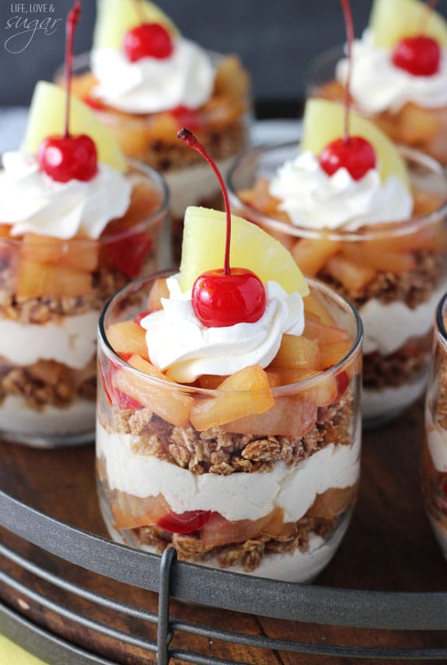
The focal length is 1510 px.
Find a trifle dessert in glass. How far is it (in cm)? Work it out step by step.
Pixel: (230, 409)
Endpoints: (218, 213), (242, 570)
Size in pixels = √((242 − 218)² + (570 − 213)²) = 358 px
Real size ≈ 10.2 cm
Distance = focal length × real size / size in pixels = 1510 × 10.2 / 358 = 43.0 cm
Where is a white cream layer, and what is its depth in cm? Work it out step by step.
Pixel: (227, 486)
Endpoints: (108, 475), (353, 484)
Size in pixels = √((353 − 108)² + (484 − 475)²) = 245 px
Real size ≈ 6.9 cm
Distance = focal length × real size / size in pixels = 1510 × 6.9 / 245 = 42.5 cm
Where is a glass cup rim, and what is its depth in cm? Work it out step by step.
Pixel: (212, 391)
Endpoints: (98, 335), (359, 349)
Size in pixels = √((359 − 98)² + (349 − 335)²) = 261 px
Real size ≈ 7.5 cm
Distance = focal length × real size / size in pixels = 1510 × 7.5 / 261 = 43.4 cm
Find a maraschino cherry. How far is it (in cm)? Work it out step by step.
Pixel: (225, 283)
Endpoints: (186, 129), (233, 325)
Size in pixels = √((233 − 186)² + (325 − 129)²) = 202 px
Real size ≈ 5.7 cm
Distance = focal length × real size / size in pixels = 1510 × 5.7 / 202 = 42.6 cm
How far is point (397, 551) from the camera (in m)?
0.479
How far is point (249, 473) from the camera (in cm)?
41.6
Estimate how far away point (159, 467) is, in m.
0.421
